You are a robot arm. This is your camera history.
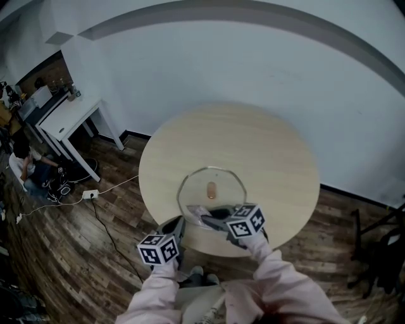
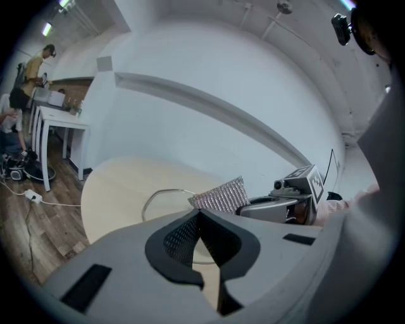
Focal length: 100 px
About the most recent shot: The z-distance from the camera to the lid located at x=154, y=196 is 0.30 meters.
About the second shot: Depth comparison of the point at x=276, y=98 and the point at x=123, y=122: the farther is the point at x=123, y=122.
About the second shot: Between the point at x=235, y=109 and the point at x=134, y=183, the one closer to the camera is the point at x=134, y=183.
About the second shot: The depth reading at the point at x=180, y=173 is 0.68 meters.
